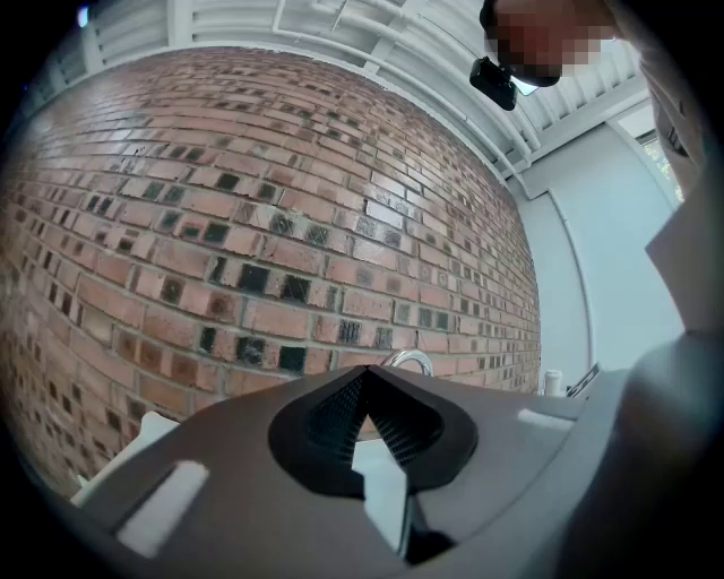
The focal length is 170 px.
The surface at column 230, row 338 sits 24 cm from the camera.
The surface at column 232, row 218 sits 27 cm from the camera.
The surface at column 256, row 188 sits 30 cm from the camera.
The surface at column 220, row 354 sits 22 cm from the camera.
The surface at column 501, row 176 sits 127 cm from the camera.
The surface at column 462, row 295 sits 51 cm from the camera.
